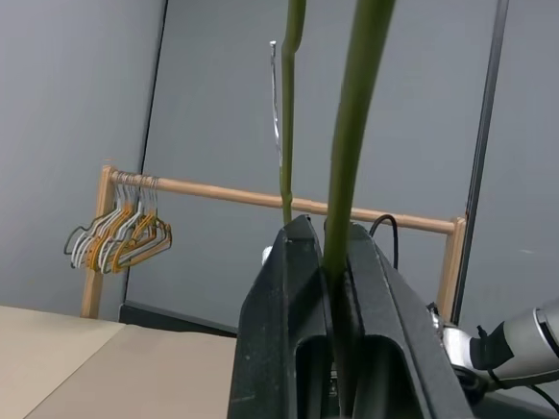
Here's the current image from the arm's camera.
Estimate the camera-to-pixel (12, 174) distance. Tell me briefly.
86.6 centimetres or so.

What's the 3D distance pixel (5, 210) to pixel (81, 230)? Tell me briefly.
Somewhere around 28.5 centimetres.

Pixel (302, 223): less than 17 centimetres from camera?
yes

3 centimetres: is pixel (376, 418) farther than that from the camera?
yes

